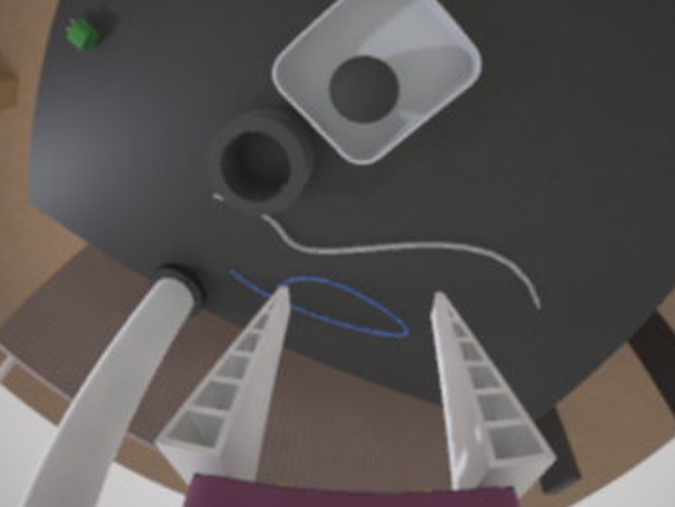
**Question:** How far do the fingertips need to slide left or right to match up with the tray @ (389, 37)?
**Answer:** Right by 2.3 cm

**Question:** How far is the ball from me, looking through this camera?
**Answer:** Roughly 28.7 cm

**Question:** Could you tell me how far to the left or right pixel (552, 2) is from the fingers?
**Answer:** Right by 20.0 cm

**Question:** Which way and how far, horizontally and vertically, to line the fingers up with pixel (462, 75)?
**Answer:** Right by 9.9 cm, up by 9.7 cm

**Question:** Gripper-frame vertical error to the tray?
**Answer:** Up by 13.3 cm

**Question:** Please report the up or down distance, in the wrist camera image, between the gripper's pointing line and the ball.
**Answer:** Up by 8.1 cm

